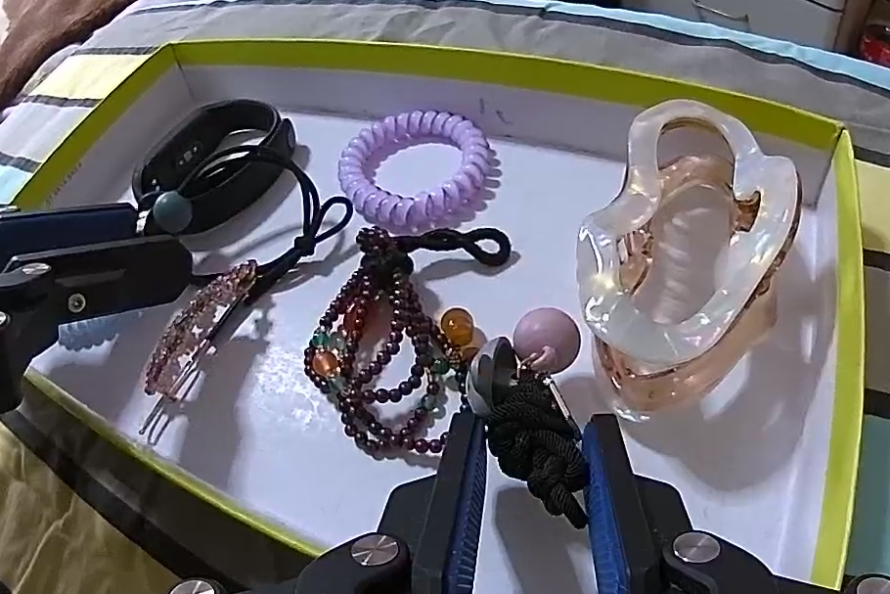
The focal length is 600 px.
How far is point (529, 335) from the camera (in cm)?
12.7
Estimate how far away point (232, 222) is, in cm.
18.9
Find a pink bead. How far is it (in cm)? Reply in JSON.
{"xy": [549, 342], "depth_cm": 12.7}
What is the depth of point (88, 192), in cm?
20.0
